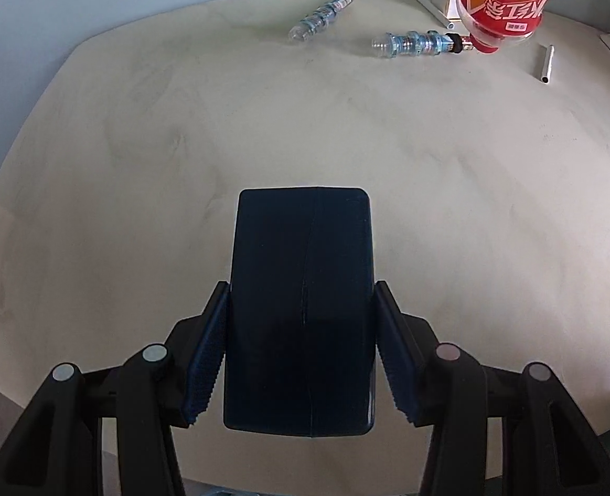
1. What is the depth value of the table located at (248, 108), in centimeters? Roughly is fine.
30 centimeters from the camera.
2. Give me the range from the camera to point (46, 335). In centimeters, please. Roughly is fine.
Depth: 23 centimeters.
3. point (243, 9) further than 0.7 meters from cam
nope
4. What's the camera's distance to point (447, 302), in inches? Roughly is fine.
The camera is 9 inches from point (447, 302).
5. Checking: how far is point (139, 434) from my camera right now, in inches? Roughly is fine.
Its depth is about 2 inches.
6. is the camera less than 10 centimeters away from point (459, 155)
nope
